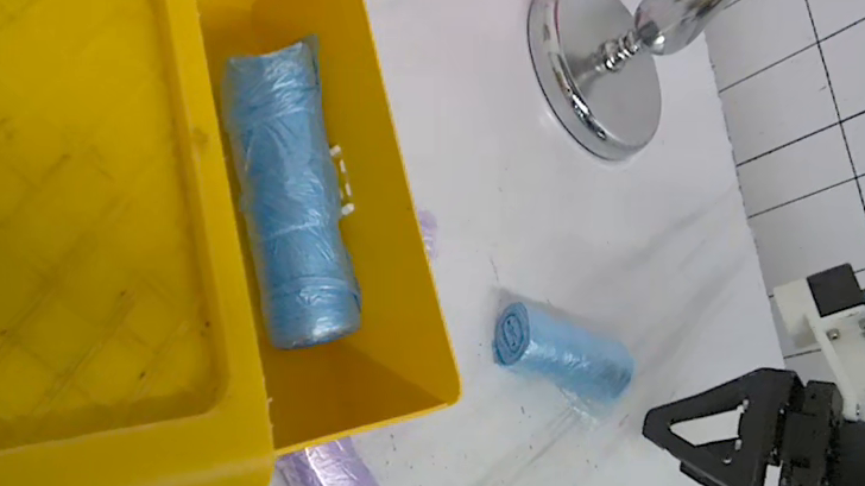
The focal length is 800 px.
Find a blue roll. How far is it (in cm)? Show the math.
Position in the image: (273, 102)
Edges: (265, 55), (316, 344)
Span in pixels = sqrt((316 - 265)^2 + (344 - 55)^2) = 293 px
Physical span ≈ 10.6 cm
Depth = focal length * physical span / span in pixels = 800 * 10.6 / 293 = 28.9 cm
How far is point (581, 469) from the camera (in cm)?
53.1
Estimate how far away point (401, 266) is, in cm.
30.1
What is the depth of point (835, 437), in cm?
40.7
